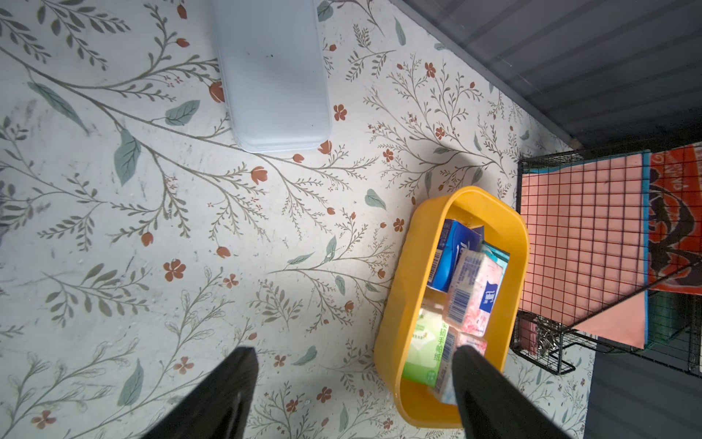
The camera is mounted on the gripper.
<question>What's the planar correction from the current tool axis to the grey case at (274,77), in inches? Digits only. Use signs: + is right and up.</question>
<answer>-2.6, 3.7</answer>
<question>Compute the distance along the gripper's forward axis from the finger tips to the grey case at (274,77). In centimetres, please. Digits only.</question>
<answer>17.6</answer>
